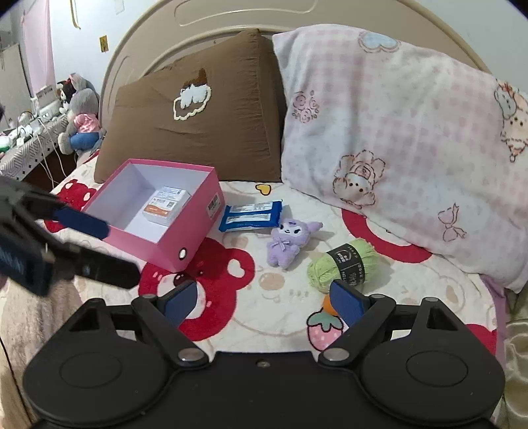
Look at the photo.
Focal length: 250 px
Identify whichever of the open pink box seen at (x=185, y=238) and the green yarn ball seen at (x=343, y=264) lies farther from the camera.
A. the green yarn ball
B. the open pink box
B. the open pink box
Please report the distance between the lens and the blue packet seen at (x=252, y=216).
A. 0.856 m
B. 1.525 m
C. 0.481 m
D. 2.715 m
C. 0.481 m
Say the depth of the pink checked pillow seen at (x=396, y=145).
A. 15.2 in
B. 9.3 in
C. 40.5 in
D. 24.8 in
A. 15.2 in
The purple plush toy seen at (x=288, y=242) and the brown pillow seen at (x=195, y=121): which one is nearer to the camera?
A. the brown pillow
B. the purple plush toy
B. the purple plush toy
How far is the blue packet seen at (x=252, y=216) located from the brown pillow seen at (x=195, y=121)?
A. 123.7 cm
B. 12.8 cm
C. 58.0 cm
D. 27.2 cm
D. 27.2 cm
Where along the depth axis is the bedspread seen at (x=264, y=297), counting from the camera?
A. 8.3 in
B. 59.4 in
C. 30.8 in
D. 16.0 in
D. 16.0 in
